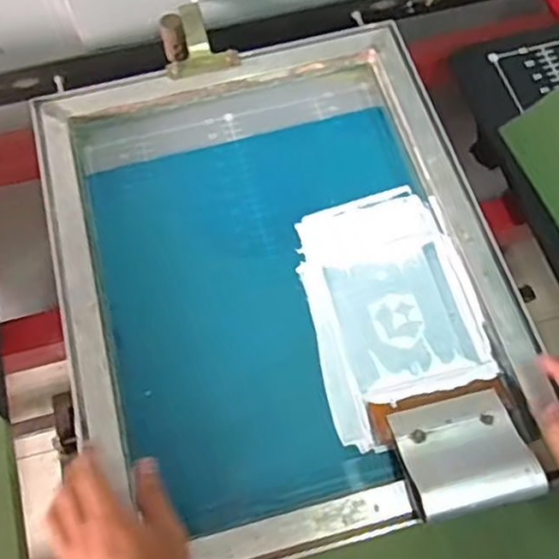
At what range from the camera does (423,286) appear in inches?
26.67

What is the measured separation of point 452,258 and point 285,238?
0.560 feet

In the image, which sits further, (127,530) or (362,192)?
(362,192)

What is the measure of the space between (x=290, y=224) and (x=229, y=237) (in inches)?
2.56

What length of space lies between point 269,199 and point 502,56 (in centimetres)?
34.1

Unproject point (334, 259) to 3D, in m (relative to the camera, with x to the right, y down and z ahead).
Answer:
(0.055, -0.020, 0.686)

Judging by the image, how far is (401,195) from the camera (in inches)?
28.28

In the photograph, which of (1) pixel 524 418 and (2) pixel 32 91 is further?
(2) pixel 32 91

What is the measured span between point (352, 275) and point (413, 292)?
6.3 cm

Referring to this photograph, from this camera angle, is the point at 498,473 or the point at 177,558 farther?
the point at 498,473

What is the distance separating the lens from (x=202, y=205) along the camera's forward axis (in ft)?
2.363

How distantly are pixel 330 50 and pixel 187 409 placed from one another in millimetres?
439

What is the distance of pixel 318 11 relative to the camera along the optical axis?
823 millimetres

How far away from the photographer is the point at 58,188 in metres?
0.692

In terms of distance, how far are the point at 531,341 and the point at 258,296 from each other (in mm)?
260

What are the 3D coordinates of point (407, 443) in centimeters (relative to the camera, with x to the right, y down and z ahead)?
(10.9, 13.9, 58.3)

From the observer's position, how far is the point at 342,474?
0.606m

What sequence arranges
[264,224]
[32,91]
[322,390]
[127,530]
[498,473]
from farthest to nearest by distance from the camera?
[32,91] > [264,224] > [322,390] > [498,473] > [127,530]

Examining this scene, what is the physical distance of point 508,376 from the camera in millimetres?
633

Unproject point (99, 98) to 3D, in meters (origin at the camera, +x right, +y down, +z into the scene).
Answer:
(-0.201, -0.202, 0.745)

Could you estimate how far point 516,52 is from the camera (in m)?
0.803

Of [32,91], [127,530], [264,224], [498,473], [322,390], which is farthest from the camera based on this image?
[32,91]

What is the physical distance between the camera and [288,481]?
60.4 centimetres
